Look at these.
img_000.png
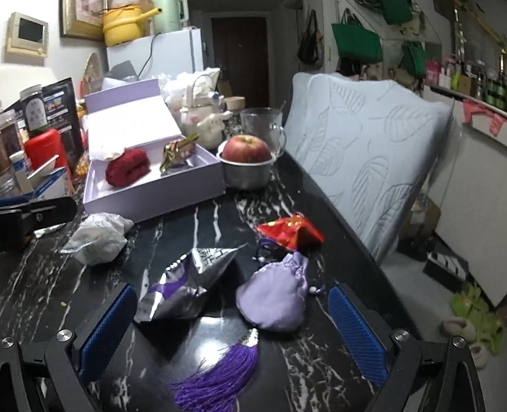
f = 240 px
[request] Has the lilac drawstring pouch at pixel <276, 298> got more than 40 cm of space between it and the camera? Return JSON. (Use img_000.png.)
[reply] {"value": false}
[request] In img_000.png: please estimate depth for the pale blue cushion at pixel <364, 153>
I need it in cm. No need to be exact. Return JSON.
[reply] {"value_cm": 45}
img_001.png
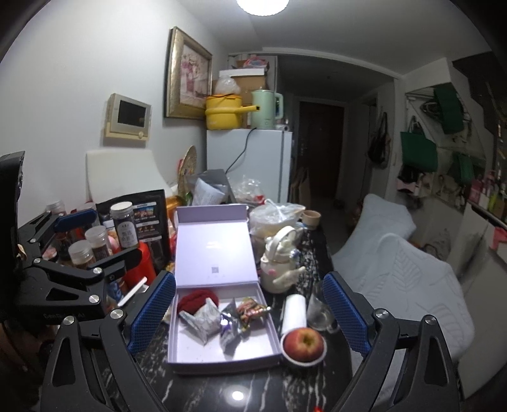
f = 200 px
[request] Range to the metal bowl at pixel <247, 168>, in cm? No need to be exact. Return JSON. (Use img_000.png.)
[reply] {"value_cm": 35}
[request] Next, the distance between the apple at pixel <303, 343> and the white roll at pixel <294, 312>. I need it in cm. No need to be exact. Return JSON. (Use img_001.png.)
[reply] {"value_cm": 14}
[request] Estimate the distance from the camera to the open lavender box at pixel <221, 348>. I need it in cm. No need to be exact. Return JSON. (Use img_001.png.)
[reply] {"value_cm": 36}
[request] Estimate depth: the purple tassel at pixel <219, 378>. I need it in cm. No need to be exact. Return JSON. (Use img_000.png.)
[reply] {"value_cm": 14}
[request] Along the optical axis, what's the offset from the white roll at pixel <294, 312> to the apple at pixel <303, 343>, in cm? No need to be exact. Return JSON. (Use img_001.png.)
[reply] {"value_cm": -14}
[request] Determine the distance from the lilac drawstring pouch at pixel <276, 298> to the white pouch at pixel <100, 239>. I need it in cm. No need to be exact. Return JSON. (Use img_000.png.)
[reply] {"value_cm": 20}
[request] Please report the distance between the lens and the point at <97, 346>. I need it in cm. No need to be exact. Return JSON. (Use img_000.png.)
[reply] {"value_cm": 6}
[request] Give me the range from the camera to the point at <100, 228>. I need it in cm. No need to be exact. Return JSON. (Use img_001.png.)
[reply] {"value_cm": 36}
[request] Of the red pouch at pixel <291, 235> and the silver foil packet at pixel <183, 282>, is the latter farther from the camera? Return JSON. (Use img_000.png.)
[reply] {"value": false}
